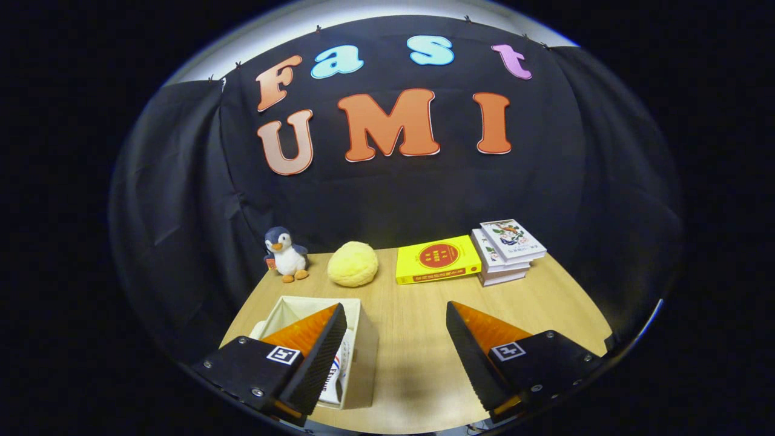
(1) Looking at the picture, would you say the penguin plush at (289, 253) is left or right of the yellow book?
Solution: left
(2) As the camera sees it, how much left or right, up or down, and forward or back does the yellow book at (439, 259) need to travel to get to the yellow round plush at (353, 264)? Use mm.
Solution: left 260, down 8 and back 42
